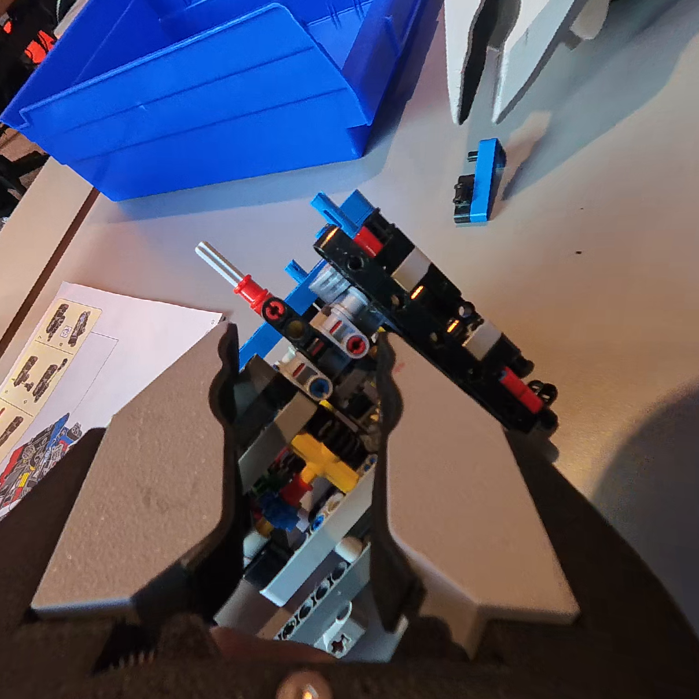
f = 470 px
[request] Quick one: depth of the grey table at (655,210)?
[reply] approx. 21.0 centimetres
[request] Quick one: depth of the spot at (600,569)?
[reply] approx. 6.9 centimetres
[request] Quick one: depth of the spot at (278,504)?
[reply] approx. 13.4 centimetres
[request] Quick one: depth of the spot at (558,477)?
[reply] approx. 8.4 centimetres
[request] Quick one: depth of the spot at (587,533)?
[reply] approx. 7.4 centimetres
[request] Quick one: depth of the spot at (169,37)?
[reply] approx. 48.3 centimetres
